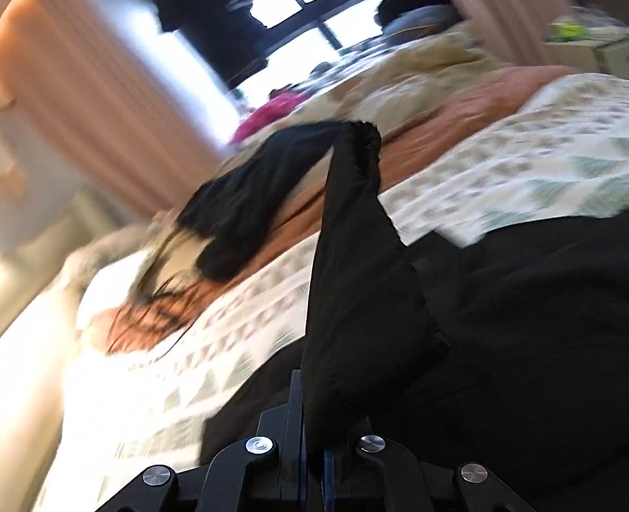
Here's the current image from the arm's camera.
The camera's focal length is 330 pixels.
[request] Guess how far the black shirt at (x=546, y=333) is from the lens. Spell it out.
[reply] Seven inches
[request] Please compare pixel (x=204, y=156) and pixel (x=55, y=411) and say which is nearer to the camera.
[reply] Pixel (x=55, y=411)
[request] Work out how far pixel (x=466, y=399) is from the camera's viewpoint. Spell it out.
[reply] Seven inches
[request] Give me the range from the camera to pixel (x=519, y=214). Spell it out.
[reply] Thirteen inches
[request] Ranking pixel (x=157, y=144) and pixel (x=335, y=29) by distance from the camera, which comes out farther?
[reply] Pixel (x=335, y=29)
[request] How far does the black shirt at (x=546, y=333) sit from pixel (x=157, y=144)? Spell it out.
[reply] Sixty inches
